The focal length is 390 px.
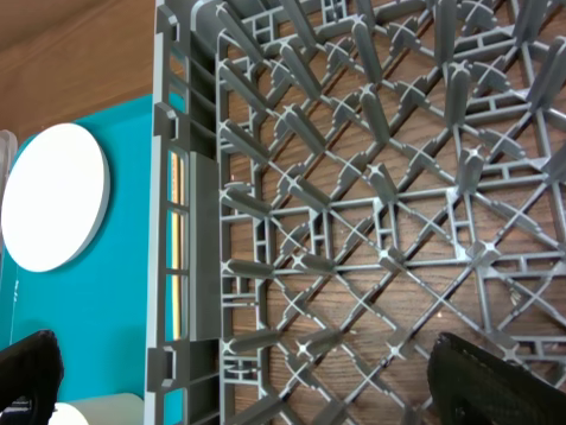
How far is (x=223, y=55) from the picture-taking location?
38.8cm

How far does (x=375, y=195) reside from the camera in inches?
12.52

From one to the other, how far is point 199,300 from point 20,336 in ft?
0.986

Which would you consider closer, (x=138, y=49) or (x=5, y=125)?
(x=138, y=49)

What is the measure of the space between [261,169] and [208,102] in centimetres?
8.6

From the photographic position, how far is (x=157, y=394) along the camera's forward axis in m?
0.256

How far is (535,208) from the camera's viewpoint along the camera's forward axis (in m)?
0.280

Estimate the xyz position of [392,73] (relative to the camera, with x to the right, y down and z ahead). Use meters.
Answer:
(0.091, -0.118, 0.334)

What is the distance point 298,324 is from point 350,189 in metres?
0.120

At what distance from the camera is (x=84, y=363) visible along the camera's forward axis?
0.400m

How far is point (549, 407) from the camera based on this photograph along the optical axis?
6.5 centimetres

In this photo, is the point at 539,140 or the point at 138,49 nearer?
the point at 539,140

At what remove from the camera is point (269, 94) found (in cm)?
36.2

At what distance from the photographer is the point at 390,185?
0.924 feet

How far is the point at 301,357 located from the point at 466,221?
0.162 meters

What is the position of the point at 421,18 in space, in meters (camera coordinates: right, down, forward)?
(0.114, -0.160, 0.328)

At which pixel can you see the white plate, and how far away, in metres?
(55, 195), 0.461 metres
